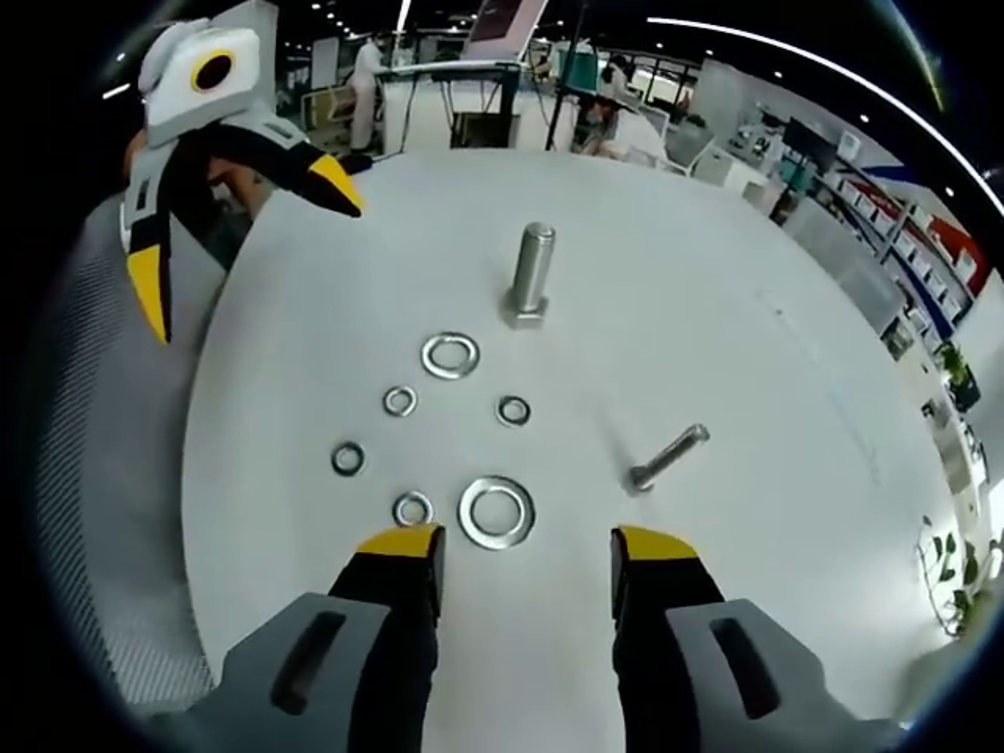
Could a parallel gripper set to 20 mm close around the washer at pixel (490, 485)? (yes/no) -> No
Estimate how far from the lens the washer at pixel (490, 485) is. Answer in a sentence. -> In camera coordinates, the washer at pixel (490, 485) has a depth of 151 mm.
